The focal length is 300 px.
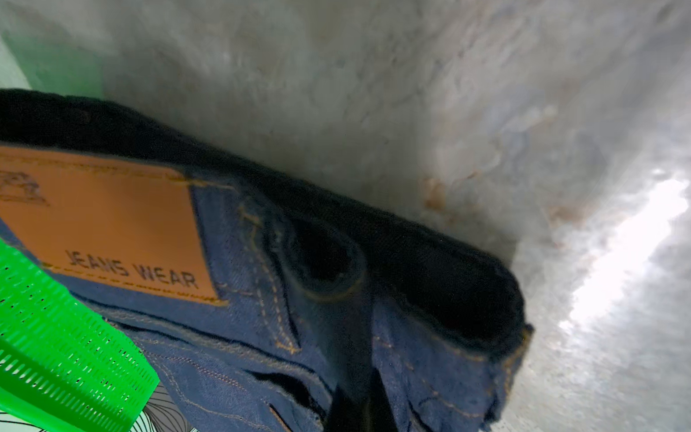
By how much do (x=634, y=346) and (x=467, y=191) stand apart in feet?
0.180

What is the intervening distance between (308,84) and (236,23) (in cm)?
2.2

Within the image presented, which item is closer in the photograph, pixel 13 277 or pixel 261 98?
pixel 261 98

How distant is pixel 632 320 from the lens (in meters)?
0.066

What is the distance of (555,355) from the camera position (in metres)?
0.083

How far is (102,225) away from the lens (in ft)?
0.321

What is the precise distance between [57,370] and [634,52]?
0.384m

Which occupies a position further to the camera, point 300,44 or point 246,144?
point 246,144

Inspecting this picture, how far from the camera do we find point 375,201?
0.082 m

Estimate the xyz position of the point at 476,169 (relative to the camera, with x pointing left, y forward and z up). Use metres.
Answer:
(-0.028, 0.063, 0.009)

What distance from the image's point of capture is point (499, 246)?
0.071m

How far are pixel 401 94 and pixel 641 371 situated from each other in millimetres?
89

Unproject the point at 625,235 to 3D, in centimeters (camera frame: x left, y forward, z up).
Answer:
(-5.5, 5.6, -0.4)

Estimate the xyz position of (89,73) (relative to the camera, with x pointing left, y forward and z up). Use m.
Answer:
(0.093, 0.112, 0.049)

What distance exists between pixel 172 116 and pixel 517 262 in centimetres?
11.4

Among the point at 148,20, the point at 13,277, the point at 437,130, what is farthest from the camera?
the point at 13,277

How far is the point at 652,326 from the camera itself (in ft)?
0.210

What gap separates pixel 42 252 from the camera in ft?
0.378

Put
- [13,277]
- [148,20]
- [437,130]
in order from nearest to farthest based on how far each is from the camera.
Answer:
[437,130] < [148,20] < [13,277]

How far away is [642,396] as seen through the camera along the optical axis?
0.077m

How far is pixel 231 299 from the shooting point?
10.5cm

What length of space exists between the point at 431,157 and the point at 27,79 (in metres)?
0.181
